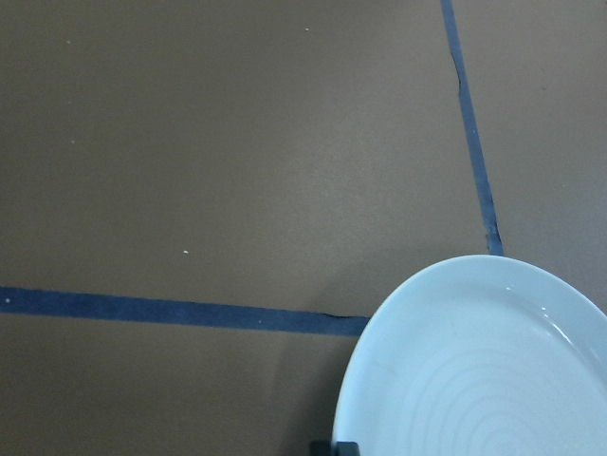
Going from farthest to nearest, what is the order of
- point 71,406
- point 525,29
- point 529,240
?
point 525,29 > point 529,240 > point 71,406

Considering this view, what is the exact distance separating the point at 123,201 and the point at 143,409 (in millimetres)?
87

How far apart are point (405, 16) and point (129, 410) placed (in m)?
0.294

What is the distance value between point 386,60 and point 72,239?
214mm

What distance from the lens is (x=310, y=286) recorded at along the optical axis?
20.6 centimetres

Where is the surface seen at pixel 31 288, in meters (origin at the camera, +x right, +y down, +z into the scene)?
(-0.105, 0.022, 0.170)

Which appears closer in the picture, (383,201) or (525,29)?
(383,201)

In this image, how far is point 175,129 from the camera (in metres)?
0.218

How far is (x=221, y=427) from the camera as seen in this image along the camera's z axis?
0.171 meters

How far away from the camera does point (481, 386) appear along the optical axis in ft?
0.684

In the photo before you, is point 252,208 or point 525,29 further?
point 525,29

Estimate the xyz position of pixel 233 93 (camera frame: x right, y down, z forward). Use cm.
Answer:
(-3.8, -7.4, 23.7)

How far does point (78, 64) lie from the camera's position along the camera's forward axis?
21.6cm

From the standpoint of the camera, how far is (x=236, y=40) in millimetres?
253

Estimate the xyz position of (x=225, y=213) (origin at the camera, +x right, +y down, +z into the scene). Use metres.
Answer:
(-0.037, -0.008, 0.208)

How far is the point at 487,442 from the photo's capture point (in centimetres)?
20.1

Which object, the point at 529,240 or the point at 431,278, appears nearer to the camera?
the point at 431,278

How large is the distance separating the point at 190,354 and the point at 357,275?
0.283ft

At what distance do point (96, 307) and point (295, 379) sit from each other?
8.6 cm

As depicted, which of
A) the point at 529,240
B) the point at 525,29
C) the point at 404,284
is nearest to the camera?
the point at 404,284

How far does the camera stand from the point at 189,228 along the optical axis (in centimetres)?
19.9

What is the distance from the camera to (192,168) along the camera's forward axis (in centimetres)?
21.2

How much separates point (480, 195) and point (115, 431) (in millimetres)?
223
